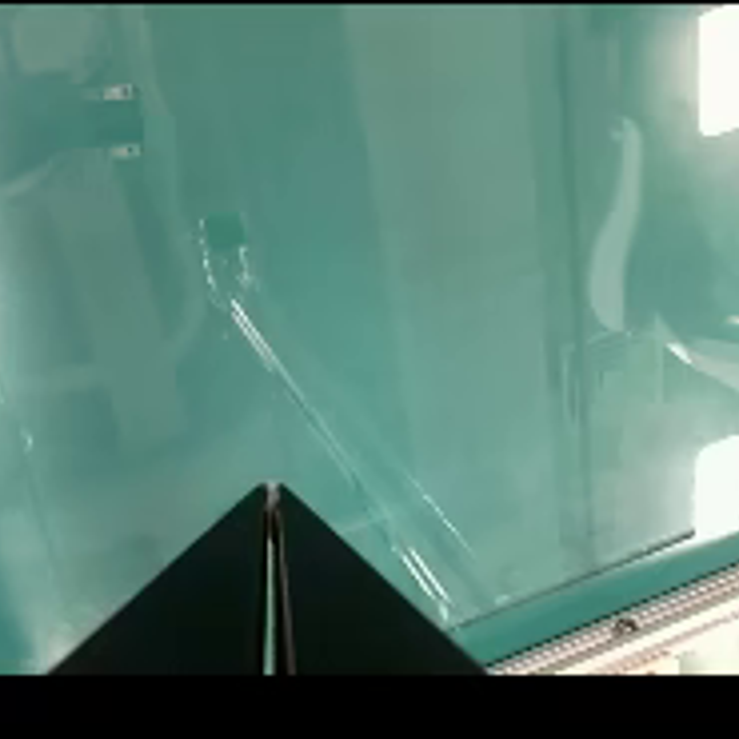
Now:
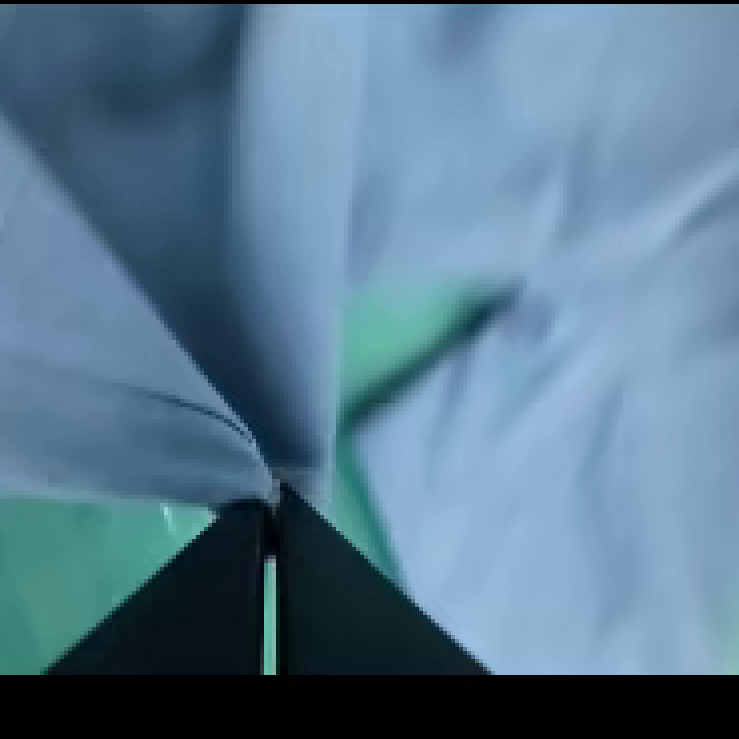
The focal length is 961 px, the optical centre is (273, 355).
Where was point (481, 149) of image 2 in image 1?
out of view
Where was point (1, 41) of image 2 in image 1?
out of view
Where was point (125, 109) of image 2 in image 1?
out of view
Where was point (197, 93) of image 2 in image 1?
out of view
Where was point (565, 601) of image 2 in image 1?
[509, 308]
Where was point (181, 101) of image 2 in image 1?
out of view
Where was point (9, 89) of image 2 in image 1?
out of view
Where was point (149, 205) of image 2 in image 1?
out of view
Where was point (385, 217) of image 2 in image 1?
out of view
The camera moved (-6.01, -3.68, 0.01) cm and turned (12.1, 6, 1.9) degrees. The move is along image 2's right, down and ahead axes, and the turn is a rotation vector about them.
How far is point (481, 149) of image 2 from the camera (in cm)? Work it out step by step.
Match in image 1: out of view, so can't triangulate
Estimated depth ≈ 31.7 cm
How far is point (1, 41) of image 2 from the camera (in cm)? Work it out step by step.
Match in image 1: out of view, so can't triangulate
Estimated depth ≈ 25.6 cm
